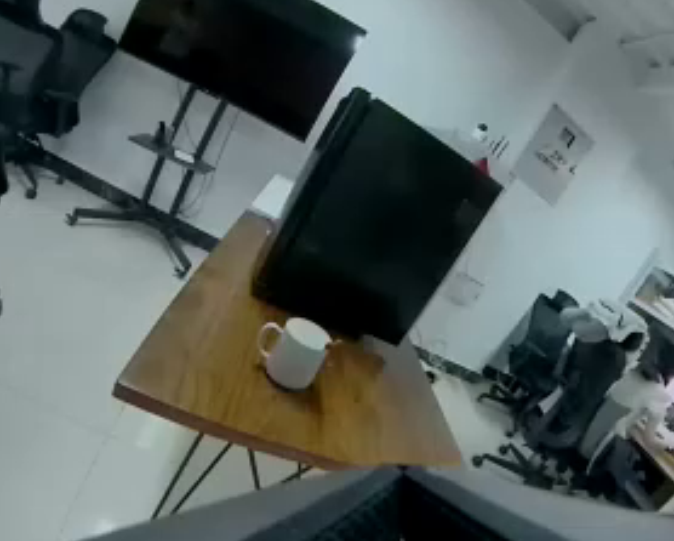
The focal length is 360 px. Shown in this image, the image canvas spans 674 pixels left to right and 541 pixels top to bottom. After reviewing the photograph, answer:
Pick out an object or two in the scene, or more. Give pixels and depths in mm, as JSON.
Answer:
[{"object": "cup", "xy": [292, 350], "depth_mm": 555}]

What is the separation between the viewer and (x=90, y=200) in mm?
2279

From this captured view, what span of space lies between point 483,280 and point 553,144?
3.623 ft

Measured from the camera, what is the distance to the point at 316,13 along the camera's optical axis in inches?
69.21

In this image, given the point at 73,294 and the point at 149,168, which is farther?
the point at 149,168

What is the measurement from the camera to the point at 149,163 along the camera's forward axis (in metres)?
2.31

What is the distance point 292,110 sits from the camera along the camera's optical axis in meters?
1.94

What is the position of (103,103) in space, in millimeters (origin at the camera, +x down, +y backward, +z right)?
(-1091, -2146, -1543)

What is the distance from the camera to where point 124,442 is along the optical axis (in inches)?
41.80

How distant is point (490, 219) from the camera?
2395 mm

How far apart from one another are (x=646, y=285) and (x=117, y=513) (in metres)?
4.10

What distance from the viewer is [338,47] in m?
1.82

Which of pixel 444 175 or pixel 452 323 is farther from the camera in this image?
pixel 452 323

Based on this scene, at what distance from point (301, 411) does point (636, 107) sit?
3260 millimetres

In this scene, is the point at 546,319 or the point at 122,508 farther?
the point at 546,319

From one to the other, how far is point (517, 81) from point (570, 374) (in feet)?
6.38

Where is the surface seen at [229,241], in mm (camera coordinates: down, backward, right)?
(-79, -985, -291)

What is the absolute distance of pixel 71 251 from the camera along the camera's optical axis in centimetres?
173.6
